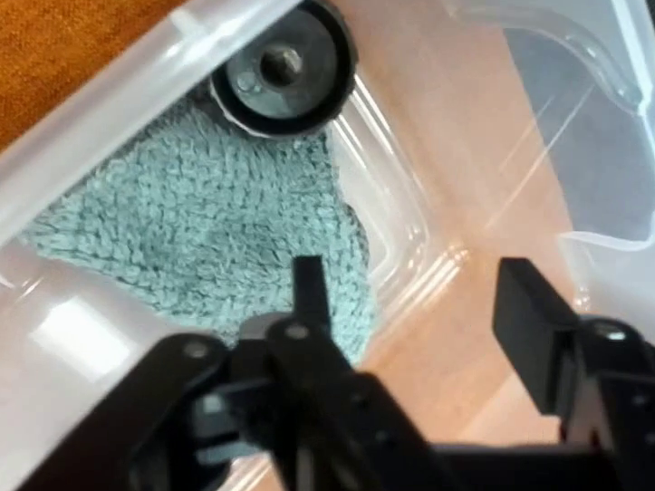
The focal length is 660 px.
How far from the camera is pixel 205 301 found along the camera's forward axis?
9.79 inches

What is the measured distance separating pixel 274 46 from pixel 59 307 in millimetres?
146

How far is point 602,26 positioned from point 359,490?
179mm

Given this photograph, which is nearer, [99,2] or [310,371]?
[310,371]

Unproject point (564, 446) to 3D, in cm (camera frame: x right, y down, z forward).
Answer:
(3.6, 3.0, 10.4)

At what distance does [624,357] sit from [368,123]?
22.3 cm

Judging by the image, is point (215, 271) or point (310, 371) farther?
point (215, 271)

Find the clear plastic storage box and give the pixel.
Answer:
(80, 115)

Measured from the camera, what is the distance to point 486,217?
14.06 inches

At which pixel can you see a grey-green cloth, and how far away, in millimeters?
(207,208), 244 millimeters

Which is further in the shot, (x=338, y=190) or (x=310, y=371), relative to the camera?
(x=338, y=190)

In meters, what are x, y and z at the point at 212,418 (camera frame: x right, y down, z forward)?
(-0.020, 0.030, 0.114)

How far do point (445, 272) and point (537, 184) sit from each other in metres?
0.090

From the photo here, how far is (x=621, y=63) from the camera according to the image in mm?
215

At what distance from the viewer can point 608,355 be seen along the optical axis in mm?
121

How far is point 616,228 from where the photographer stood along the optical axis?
0.287 metres

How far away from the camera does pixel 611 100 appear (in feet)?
0.754

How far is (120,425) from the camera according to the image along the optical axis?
0.320ft

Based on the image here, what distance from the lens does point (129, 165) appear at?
229 mm
